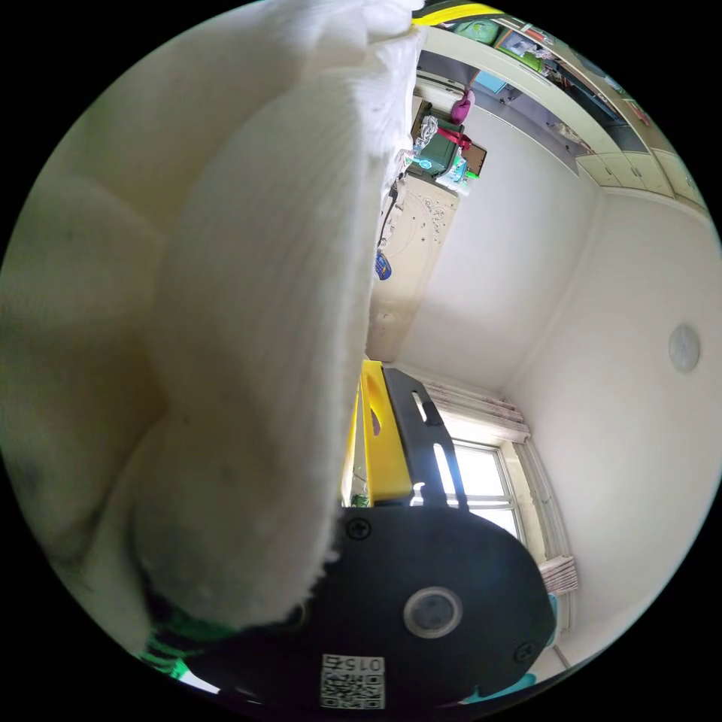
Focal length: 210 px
I want to know how far the point at (454, 284) is from the camera. Round it.
=> ~9 feet
The point at (480, 225) — depth? Round it.
=> ~8 feet
does the point at (435, 335) exceed 6 feet in distance from the camera
Reply YES or NO.
=> YES
The point at (462, 293) from the point at (459, 207), distance? Round it.
=> ~4 feet
